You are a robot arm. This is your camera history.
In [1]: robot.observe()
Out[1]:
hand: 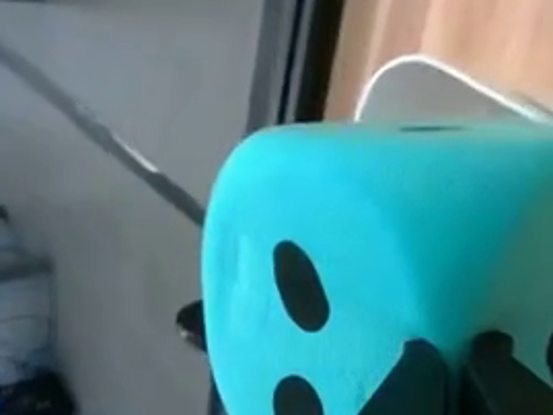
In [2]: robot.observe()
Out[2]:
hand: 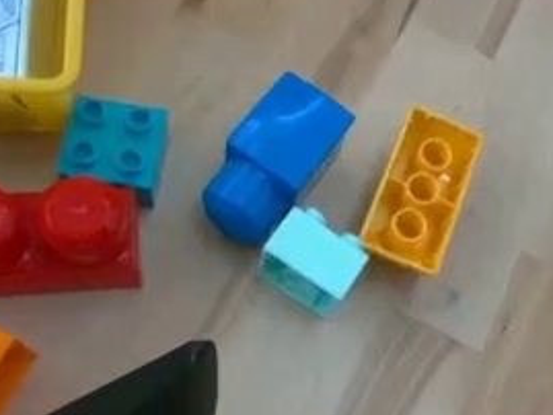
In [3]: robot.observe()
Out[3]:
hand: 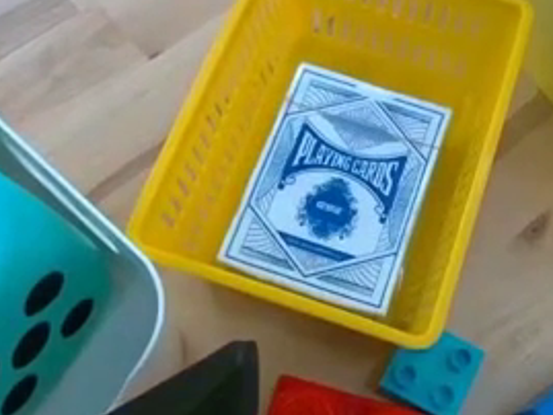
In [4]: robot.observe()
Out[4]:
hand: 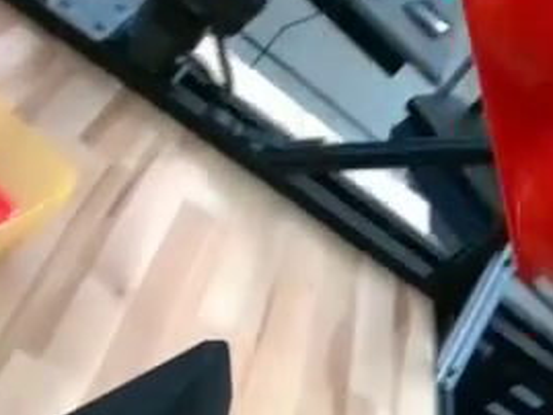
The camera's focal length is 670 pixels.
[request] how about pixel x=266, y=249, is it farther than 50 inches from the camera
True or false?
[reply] False.
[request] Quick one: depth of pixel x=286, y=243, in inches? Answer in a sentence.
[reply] Looking through the camera, pixel x=286, y=243 is about 23.2 inches away.
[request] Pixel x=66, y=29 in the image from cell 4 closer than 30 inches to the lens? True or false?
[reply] True.
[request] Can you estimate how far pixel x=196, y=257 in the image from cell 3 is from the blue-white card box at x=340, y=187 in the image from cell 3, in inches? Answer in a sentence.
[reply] The distance of the blue-white card box at x=340, y=187 in the image from cell 3 from pixel x=196, y=257 in the image from cell 3 is about 2.4 inches.
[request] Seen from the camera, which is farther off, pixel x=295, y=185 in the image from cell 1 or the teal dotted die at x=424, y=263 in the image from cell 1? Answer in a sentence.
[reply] Between pixel x=295, y=185 in the image from cell 1 and the teal dotted die at x=424, y=263 in the image from cell 1, the more distant from the lens is pixel x=295, y=185 in the image from cell 1.
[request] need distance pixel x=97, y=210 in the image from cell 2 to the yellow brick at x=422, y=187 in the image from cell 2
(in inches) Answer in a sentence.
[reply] In the real scene, pixel x=97, y=210 in the image from cell 2 and the yellow brick at x=422, y=187 in the image from cell 2 are separated by 4.6 inches, point to point.
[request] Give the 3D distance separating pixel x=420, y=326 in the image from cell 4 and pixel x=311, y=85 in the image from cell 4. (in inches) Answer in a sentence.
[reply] Pixel x=311, y=85 in the image from cell 4 lies at a distance from pixel x=420, y=326 in the image from cell 4 of about 80.9 inches.
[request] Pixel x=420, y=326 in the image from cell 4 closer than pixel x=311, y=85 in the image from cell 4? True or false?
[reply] True.
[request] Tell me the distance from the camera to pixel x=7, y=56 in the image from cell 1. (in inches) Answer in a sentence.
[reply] The camera is separated from pixel x=7, y=56 in the image from cell 1 by 120.8 inches.
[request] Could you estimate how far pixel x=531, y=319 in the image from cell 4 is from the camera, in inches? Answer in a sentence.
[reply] The camera is separated from pixel x=531, y=319 in the image from cell 4 by 29.2 inches.
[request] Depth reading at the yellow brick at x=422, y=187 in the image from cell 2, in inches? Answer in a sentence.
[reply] The picture puts the yellow brick at x=422, y=187 in the image from cell 2 at a depth of 10.0 inches.
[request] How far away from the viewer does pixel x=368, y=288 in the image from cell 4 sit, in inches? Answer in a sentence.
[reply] Pixel x=368, y=288 in the image from cell 4 appears at a camera distance of 24.5 inches.
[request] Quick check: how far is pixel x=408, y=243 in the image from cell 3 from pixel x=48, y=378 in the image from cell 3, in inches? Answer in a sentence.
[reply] Pixel x=408, y=243 in the image from cell 3 and pixel x=48, y=378 in the image from cell 3 are 5.6 inches apart.
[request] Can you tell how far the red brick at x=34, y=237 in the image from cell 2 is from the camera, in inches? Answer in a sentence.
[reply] The distance between the lens and the red brick at x=34, y=237 in the image from cell 2 is 8.7 inches.
